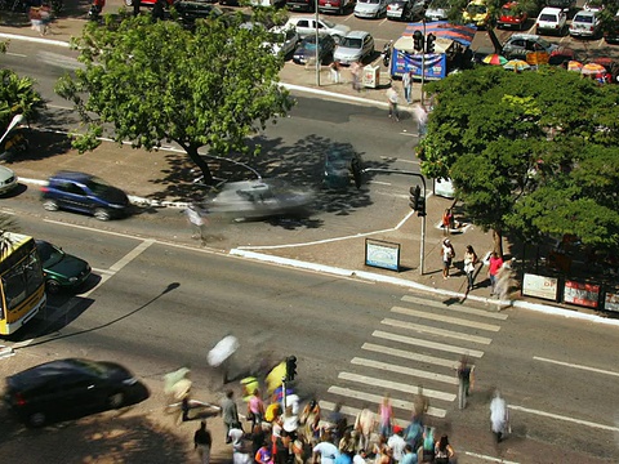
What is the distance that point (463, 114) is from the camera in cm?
3195

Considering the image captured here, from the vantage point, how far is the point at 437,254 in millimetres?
35800

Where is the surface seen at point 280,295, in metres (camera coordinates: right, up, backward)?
(-0.99, -2.18, -32.30)

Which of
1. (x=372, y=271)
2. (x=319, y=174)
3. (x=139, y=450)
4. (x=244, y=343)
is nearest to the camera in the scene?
(x=139, y=450)

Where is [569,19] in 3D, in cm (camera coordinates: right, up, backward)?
(1747, 1427, -6341)

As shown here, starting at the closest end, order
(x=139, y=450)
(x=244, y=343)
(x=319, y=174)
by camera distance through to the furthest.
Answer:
(x=139, y=450), (x=244, y=343), (x=319, y=174)

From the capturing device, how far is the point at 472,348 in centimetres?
2914

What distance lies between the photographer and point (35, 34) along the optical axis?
59507 millimetres

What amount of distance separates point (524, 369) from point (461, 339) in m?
2.46

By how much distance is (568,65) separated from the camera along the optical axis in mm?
52086

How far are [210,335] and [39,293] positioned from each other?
5604 millimetres

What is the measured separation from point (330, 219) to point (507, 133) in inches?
364

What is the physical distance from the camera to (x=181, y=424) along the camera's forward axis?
83.1 feet

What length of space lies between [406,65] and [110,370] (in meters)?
31.6

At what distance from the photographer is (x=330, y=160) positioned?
4162 cm

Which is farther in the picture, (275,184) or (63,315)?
(275,184)

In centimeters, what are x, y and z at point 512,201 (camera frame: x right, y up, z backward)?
(678, 101, -3149)

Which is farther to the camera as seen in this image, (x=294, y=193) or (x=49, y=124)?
(x=49, y=124)

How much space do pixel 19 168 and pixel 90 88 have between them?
669 cm

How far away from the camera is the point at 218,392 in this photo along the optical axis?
87.8 ft

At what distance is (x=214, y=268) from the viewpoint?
34279 millimetres

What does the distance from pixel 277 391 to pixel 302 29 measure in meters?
36.9

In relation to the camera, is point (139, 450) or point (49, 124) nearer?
point (139, 450)
